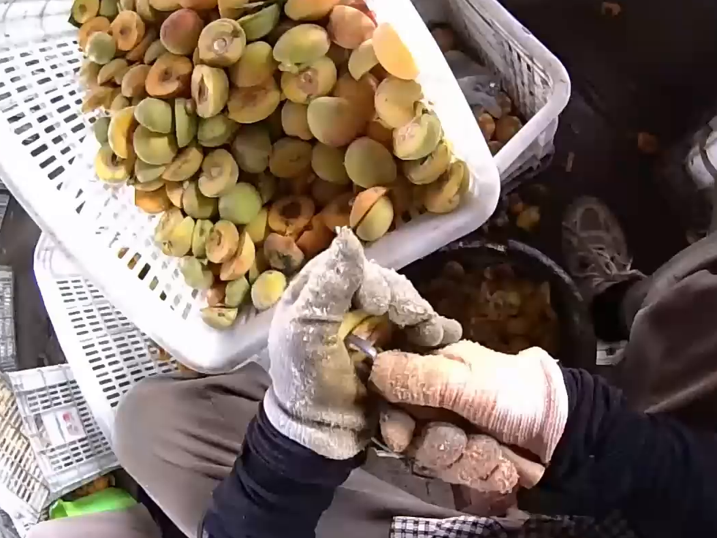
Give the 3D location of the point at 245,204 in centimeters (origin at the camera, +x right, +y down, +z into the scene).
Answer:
(-11.9, -6.7, 42.4)

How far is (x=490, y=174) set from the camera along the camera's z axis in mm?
318

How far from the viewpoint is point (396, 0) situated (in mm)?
250

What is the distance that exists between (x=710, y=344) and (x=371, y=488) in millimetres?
366

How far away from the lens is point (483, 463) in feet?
0.646

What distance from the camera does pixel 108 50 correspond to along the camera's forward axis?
38.4 centimetres

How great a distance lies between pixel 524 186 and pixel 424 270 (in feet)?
0.700

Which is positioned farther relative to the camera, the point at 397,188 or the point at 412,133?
the point at 397,188

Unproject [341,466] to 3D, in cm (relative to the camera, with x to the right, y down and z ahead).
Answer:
(-1.2, 12.0, 23.6)

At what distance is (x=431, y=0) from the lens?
0.575 metres

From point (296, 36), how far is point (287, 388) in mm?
293

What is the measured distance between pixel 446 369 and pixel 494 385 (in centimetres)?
2.6

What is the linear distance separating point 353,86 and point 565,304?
1.118 ft

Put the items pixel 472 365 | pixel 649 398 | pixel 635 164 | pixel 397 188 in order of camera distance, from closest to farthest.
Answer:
1. pixel 472 365
2. pixel 649 398
3. pixel 397 188
4. pixel 635 164

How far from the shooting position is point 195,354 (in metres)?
0.411

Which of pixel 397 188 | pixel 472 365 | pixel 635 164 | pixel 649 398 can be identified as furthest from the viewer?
pixel 635 164

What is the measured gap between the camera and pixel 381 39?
0.959ft

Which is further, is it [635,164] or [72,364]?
[72,364]

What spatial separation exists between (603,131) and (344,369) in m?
0.593

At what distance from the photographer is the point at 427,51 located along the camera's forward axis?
272 millimetres

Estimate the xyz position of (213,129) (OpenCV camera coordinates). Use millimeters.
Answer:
(-145, -138, 382)

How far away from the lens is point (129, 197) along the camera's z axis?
44.0 cm

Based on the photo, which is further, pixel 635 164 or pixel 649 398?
pixel 635 164
